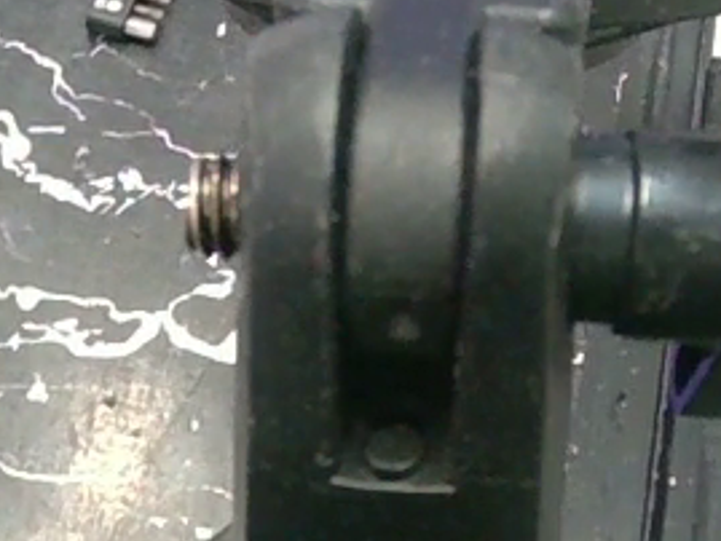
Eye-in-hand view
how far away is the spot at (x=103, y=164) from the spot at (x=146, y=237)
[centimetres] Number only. 3.1
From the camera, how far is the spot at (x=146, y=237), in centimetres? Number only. 38.1
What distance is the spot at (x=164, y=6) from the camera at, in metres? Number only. 0.424
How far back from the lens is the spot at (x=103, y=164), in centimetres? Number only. 39.2
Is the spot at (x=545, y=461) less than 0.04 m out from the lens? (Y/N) N
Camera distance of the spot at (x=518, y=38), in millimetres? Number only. 61
